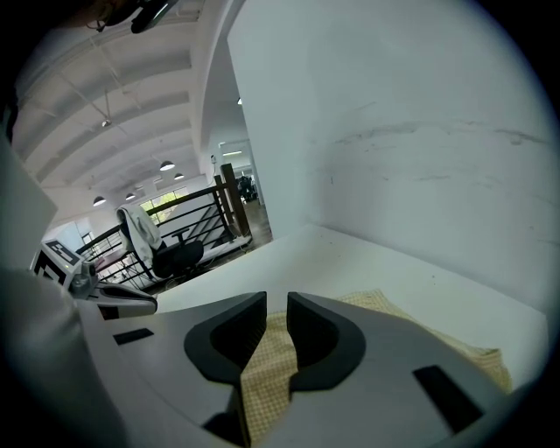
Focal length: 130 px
Of the two, the spot at pixel (326, 180) and the spot at pixel (382, 199), which is closest to the camera? Answer: spot at pixel (382, 199)
How far away from the viewer does the spot at pixel (169, 298) sit (inches)? Answer: 13.2
Does the gap between the lens and the spot at pixel (315, 190) exceed 10 inches? (Y/N) Answer: Y
Distance from camera: which is greater, the spot at pixel (281, 203) or the spot at pixel (347, 255)? Answer: spot at pixel (281, 203)
Can you tell how far the spot at pixel (354, 297) is from the camera (inches)? Answer: 9.7
Can you estimate how far the spot at pixel (354, 297) is from the spot at pixel (169, 298) (inches)? Answer: 21.6
